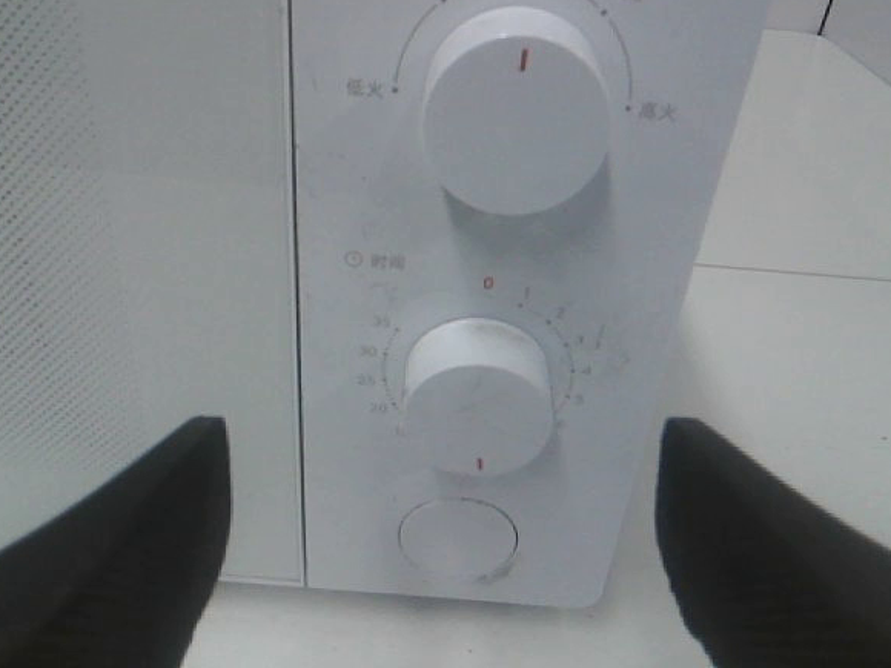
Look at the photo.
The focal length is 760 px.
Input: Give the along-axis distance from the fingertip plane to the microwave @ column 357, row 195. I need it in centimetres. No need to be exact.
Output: Estimated 7cm.
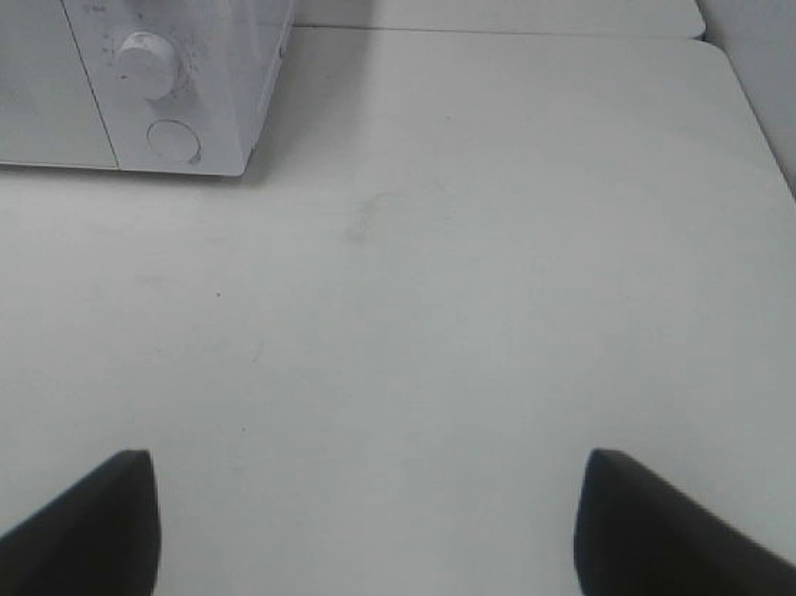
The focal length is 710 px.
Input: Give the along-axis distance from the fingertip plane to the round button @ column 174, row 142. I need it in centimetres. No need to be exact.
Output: Estimated 41cm.
